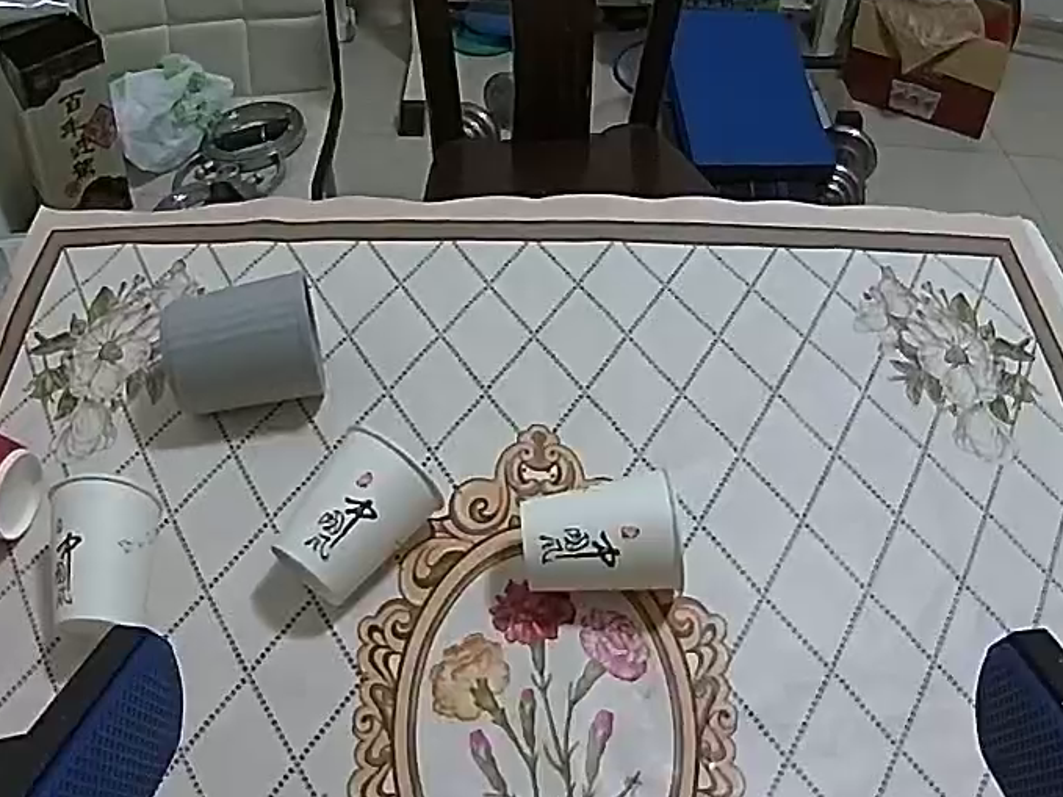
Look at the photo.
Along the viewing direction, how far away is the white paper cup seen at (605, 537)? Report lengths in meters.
Roughly 0.532 meters.

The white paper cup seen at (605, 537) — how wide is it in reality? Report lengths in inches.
Roughly 2.4 inches.

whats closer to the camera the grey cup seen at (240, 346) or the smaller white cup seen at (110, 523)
The smaller white cup.

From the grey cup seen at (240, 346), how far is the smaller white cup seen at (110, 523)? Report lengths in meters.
Roughly 0.145 meters.

